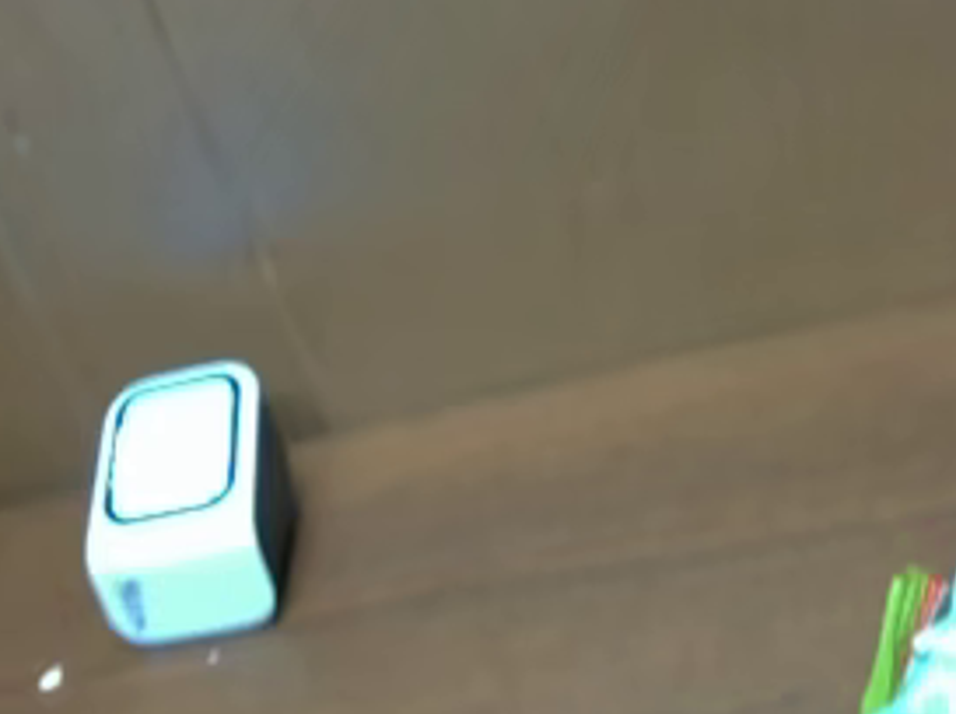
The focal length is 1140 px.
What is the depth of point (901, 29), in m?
0.558
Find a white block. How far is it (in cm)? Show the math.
Position in the image: (190, 516)
Edge pixels: (166, 377), (206, 636)
Size in pixels = √((206 − 166)² + (636 − 377)²) = 262 px
Physical size ≈ 14.0 cm
Distance = focal length × physical size ÷ size in pixels = 1140 × 14.0 ÷ 262 = 60.9 cm
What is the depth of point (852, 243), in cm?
62.1
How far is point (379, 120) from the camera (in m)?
0.597
